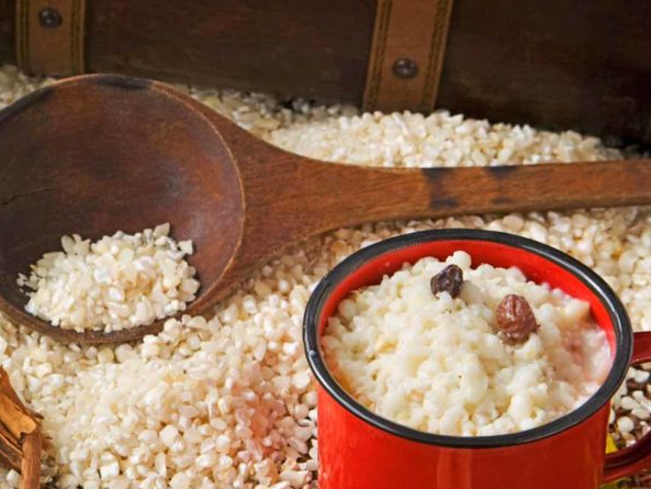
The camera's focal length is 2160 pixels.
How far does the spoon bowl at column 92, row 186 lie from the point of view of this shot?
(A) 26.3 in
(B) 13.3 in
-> A
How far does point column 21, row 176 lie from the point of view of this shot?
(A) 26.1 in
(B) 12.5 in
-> A
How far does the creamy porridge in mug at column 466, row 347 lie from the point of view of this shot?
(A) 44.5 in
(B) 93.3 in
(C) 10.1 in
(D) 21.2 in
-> D
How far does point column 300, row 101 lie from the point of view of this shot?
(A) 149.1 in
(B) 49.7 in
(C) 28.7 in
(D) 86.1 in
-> C
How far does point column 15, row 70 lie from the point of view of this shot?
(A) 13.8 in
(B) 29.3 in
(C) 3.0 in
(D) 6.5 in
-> B
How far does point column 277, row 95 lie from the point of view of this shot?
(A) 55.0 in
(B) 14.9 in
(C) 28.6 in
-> C
